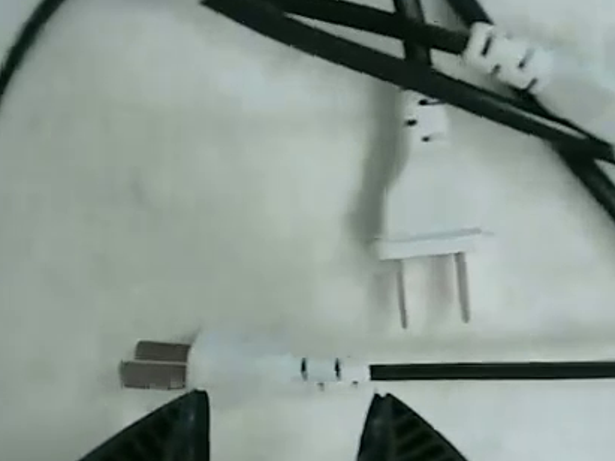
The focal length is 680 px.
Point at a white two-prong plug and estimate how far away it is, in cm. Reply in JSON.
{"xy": [427, 213], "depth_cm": 14.3}
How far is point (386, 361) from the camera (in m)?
0.155
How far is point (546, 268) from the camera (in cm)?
14.5
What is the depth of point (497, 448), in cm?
15.3
